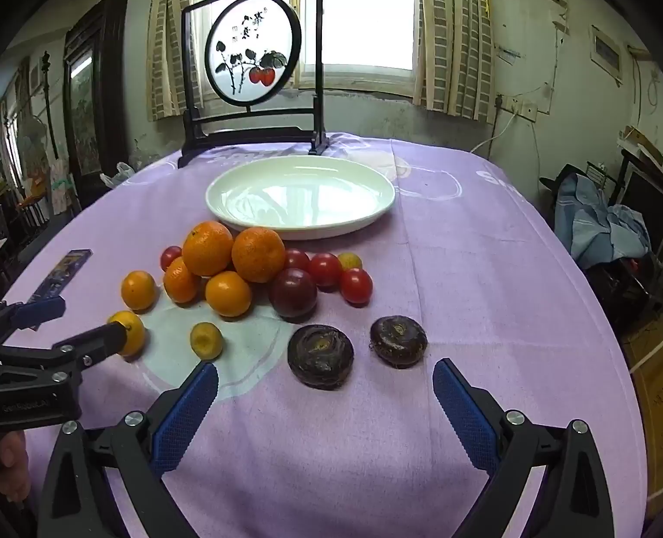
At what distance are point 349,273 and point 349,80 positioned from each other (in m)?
1.098

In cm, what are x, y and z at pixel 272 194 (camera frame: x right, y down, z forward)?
(-8.6, -11.0, 37.7)

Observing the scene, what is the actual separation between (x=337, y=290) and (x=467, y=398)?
0.546 ft

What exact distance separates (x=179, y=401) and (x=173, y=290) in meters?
0.158

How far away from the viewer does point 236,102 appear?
0.526 metres

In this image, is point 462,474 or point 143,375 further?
point 143,375

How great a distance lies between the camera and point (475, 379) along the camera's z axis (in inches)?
6.37

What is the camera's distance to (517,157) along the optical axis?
94.5cm

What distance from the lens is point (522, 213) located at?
373 millimetres

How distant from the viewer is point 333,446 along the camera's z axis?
5.20 inches

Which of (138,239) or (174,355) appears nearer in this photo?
(174,355)

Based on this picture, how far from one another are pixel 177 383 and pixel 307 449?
10.4 cm

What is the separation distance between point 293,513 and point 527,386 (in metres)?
0.187

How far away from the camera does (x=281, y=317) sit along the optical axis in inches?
8.31

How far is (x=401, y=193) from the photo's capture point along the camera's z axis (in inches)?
15.47

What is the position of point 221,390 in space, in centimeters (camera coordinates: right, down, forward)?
(-7.5, 8.2, 15.8)

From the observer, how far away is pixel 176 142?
119.9cm

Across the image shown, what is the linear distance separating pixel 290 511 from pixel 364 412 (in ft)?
0.256

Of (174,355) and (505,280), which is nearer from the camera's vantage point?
(174,355)

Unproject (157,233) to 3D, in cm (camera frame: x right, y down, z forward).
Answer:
(-24.0, -5.4, 31.3)

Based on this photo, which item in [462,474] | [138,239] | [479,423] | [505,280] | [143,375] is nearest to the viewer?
[479,423]

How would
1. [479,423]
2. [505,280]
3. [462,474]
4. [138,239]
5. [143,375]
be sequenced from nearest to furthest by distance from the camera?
[479,423] → [462,474] → [143,375] → [505,280] → [138,239]

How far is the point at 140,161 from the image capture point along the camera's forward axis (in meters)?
1.243
